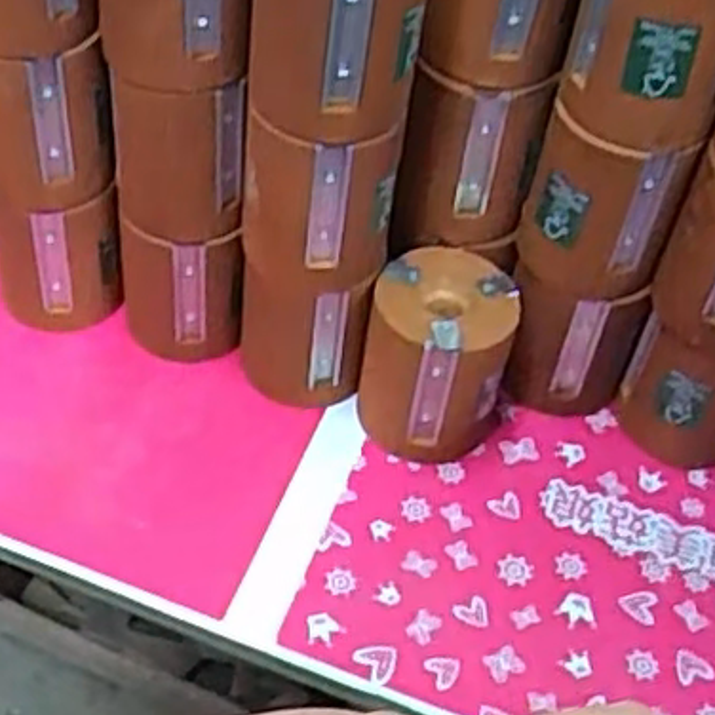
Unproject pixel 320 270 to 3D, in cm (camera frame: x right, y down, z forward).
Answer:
(-2.0, -4.7, 64.5)

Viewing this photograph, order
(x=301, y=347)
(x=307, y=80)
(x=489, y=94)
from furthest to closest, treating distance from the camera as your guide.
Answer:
(x=301, y=347) → (x=489, y=94) → (x=307, y=80)

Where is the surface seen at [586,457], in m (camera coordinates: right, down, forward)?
(0.136, 0.059, 0.724)

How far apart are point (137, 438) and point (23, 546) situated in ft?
0.31

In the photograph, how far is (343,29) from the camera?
53.8cm

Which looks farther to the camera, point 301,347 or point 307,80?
point 301,347

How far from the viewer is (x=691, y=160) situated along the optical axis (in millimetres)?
616

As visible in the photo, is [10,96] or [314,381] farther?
[314,381]

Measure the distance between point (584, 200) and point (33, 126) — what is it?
0.971ft

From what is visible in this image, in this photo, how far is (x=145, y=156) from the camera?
64.6cm

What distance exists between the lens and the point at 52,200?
669 mm

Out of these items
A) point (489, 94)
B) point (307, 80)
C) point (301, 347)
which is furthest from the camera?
point (301, 347)

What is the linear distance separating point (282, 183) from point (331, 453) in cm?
20.4

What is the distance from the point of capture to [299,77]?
1.852 feet

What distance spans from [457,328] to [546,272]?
0.06 metres

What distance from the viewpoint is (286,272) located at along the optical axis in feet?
2.17

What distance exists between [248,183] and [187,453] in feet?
0.54

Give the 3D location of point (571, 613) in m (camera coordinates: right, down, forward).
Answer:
(0.114, 0.137, 0.654)

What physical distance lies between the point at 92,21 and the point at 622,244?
301 mm

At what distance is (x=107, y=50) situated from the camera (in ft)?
1.95

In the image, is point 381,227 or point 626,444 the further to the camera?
point 626,444

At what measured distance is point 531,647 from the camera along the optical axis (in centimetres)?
64.2

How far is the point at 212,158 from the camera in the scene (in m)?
0.64
